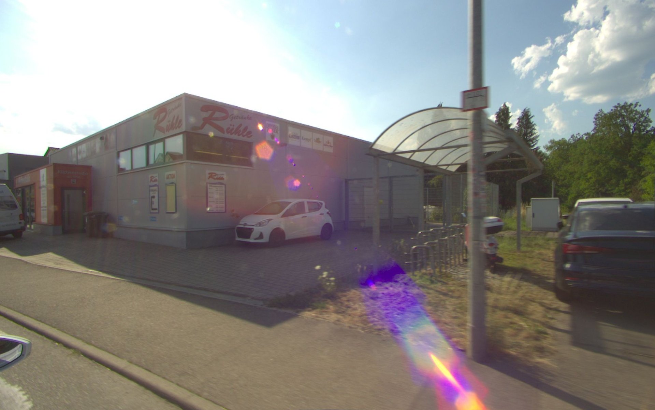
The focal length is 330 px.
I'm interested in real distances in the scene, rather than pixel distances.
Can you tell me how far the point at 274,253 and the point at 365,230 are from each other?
7.18m

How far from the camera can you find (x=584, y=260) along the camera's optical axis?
436 cm

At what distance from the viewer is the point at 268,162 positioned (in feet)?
42.9

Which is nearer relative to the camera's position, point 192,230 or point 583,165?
point 192,230

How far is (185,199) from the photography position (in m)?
10.6

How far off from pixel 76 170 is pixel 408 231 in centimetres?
1609

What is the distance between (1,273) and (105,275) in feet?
9.73

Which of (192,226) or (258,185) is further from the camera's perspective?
(258,185)

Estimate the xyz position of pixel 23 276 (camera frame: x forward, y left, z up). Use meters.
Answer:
(7.61, 6.92, -1.42)

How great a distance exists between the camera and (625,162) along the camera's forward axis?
5636 centimetres

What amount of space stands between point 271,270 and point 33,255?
28.5ft

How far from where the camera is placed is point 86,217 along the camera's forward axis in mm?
16275

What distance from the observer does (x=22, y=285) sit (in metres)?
6.78

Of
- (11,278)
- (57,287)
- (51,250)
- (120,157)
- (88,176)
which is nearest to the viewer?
(57,287)

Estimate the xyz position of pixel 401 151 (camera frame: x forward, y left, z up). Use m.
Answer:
(7.48, -1.63, 1.28)

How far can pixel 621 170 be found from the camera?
198 ft

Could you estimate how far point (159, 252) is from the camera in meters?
10.0

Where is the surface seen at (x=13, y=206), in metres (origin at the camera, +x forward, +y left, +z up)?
(14.91, 14.01, 0.22)

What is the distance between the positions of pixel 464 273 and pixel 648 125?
74703mm

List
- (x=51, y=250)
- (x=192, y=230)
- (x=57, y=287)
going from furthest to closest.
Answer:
(x=51, y=250)
(x=192, y=230)
(x=57, y=287)

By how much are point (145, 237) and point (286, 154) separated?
6107 millimetres

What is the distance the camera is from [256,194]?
41.2ft

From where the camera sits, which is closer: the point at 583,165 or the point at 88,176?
the point at 88,176
